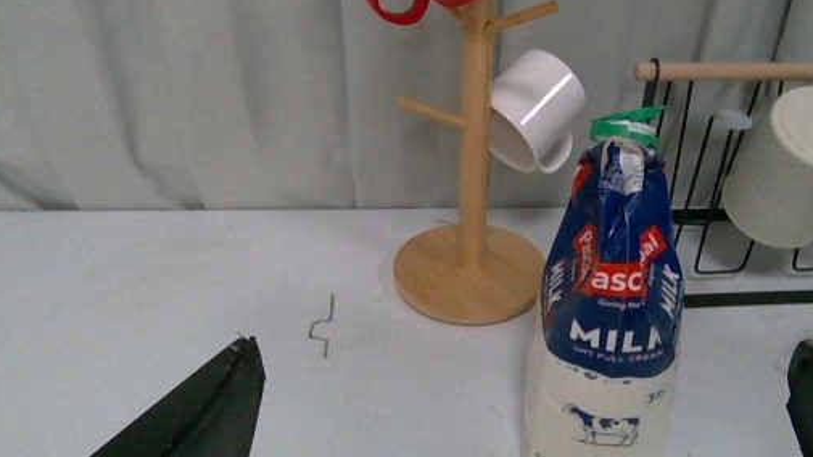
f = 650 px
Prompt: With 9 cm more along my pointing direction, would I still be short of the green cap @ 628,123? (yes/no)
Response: Yes.

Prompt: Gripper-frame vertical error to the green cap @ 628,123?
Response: Down: 4.3 cm.

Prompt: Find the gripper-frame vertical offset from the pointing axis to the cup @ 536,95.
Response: Down: 9.4 cm.

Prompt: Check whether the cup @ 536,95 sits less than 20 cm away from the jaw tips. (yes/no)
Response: No.

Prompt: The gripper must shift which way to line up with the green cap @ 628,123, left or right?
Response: right

